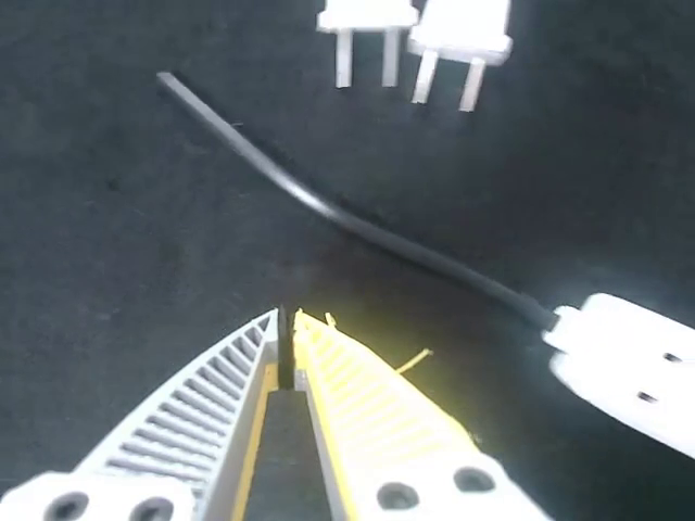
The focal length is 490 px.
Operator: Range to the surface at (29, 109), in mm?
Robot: ~140 millimeters.
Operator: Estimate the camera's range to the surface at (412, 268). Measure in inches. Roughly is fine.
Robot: ~6 inches.
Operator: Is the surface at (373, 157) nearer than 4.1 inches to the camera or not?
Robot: Nope.
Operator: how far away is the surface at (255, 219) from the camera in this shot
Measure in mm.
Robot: ~141 millimeters.
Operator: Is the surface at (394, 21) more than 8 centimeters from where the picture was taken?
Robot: Yep.
